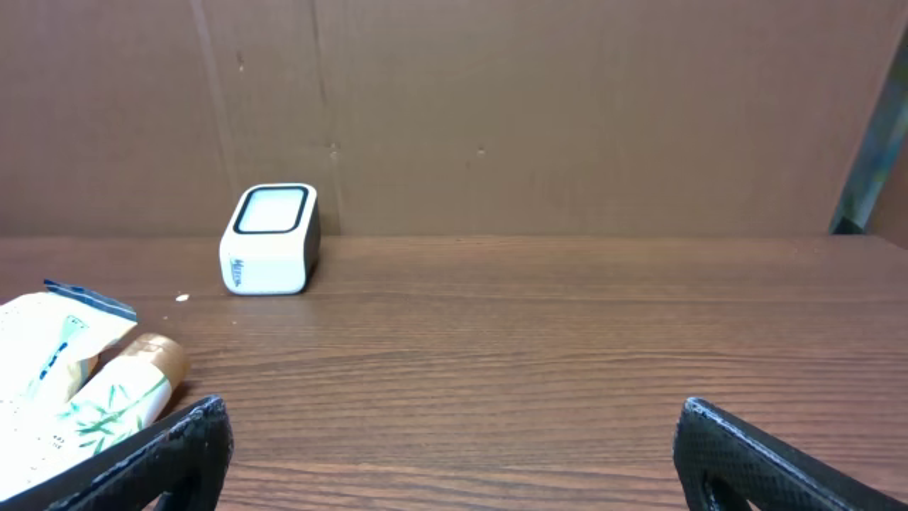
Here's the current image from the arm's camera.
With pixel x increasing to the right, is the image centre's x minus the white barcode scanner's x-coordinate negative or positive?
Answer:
positive
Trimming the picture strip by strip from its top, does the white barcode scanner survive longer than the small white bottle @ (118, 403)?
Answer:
no
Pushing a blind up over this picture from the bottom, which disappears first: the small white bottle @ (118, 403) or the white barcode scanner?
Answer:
the small white bottle
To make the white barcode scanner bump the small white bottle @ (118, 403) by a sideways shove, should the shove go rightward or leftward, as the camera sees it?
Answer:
leftward
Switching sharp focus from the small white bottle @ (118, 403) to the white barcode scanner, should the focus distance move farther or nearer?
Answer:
farther
